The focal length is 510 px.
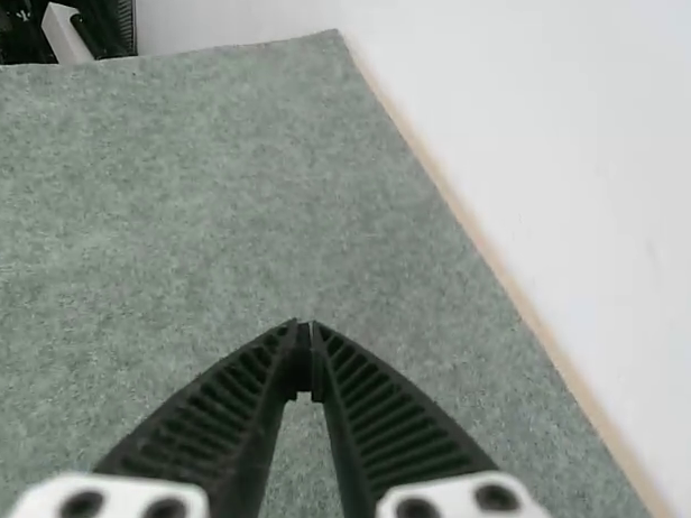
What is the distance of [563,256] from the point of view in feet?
1.185

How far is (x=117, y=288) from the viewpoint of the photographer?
31.3 cm

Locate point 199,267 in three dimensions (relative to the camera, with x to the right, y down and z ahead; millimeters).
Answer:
(-96, 6, 333)

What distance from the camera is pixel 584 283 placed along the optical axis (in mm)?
354

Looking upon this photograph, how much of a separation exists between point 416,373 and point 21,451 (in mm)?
231

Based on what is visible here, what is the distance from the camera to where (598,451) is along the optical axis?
35.7 cm

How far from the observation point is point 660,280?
31.7 centimetres

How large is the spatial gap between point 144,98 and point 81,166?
73 mm

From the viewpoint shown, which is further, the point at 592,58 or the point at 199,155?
the point at 199,155

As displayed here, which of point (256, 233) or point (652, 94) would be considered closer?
point (652, 94)

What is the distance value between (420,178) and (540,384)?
0.179 metres

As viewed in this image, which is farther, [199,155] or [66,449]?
[199,155]

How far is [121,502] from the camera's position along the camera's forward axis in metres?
0.071

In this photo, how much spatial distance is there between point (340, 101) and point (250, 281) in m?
0.182

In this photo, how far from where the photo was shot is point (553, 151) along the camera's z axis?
13.69 inches

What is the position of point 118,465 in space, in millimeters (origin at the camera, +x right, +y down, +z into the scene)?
(-35, 32, 80)

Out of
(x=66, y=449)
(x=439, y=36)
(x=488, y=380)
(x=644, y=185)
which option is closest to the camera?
(x=66, y=449)

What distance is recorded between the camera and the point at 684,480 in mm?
335

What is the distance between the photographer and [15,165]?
0.327 metres

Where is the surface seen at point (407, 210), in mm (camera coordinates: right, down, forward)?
(49, -38, 399)

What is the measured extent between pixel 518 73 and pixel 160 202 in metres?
0.261

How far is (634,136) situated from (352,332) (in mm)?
211

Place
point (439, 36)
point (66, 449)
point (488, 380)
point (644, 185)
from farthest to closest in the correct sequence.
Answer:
point (439, 36), point (488, 380), point (644, 185), point (66, 449)
